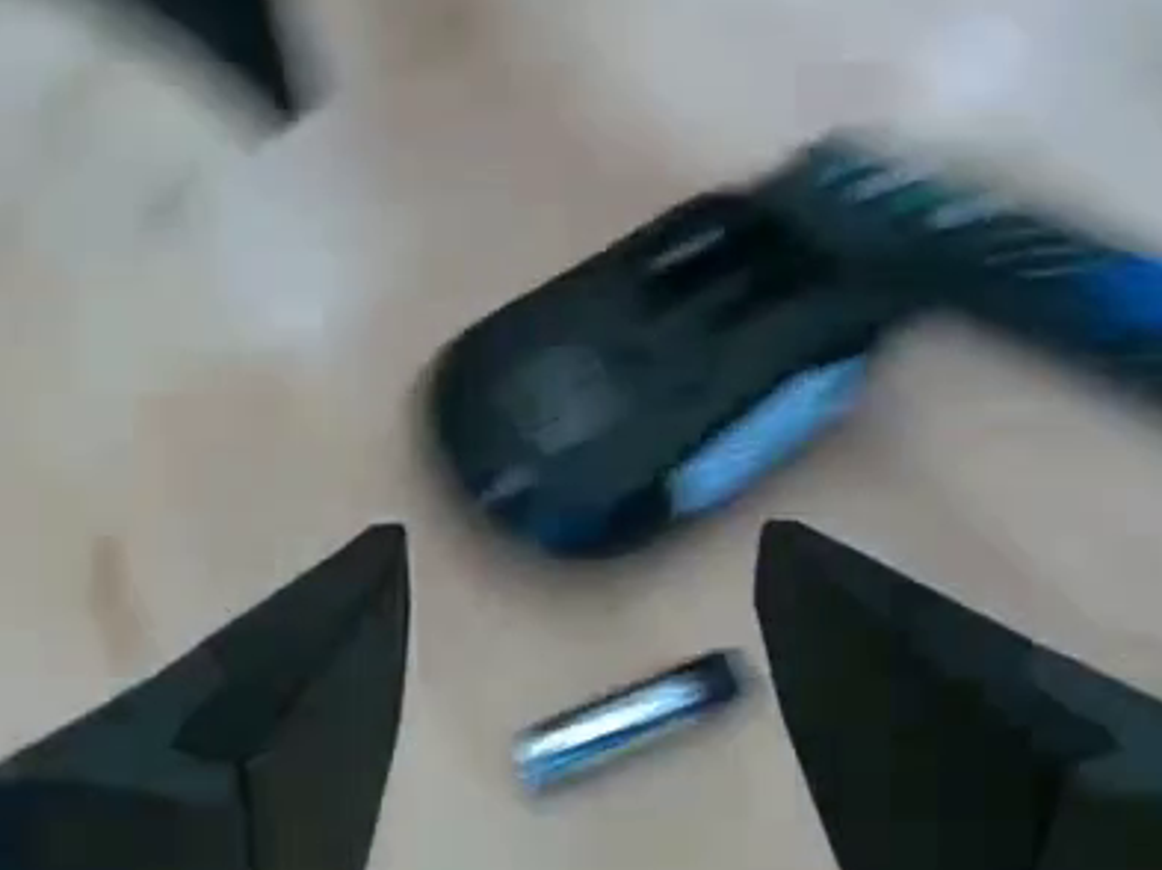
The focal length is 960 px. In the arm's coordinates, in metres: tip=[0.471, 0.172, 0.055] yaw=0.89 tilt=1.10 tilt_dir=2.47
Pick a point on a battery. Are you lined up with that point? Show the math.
Battery: pixel (628, 717)
Going straight down, the gripper lands at: (580, 802)
Gap right in the image ~ 0.009 m
Gap up in the image ~ 0.013 m
Image right, in the arm's axes = (cos(yaw), sin(yaw)) = (cos(0.89), sin(0.89)) = (0.629, 0.777)
Image up, in the arm's axes = (-sin(yaw), cos(yaw)) = (-0.777, 0.629)
Move = gap right * image right + gap up * image up = 0.009 * (0.629, 0.777) + 0.013 * (-0.777, 0.629) = (-0.004, 0.015) m
Target = tip + move = (0.471, 0.172) + (-0.004, 0.015) = (0.467, 0.187) m
Length of the move = sqrt((-0.004)**2 + 0.015**2) = 0.016 m
Lined up (within 0.02 m)? 0.016 < 0.02, so yes
